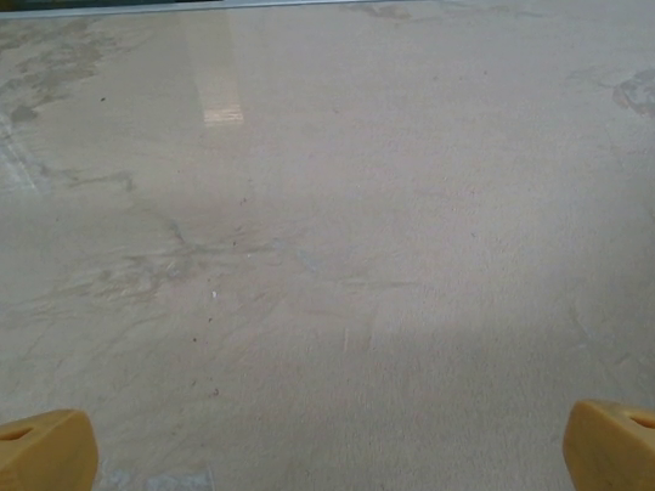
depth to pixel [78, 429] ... 9 cm
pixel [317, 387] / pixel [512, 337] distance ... 8 cm
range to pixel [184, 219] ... 23 cm
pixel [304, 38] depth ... 34 cm
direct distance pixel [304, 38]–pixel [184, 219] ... 19 cm
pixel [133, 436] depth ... 16 cm
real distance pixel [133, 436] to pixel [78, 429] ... 8 cm
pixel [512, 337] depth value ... 18 cm
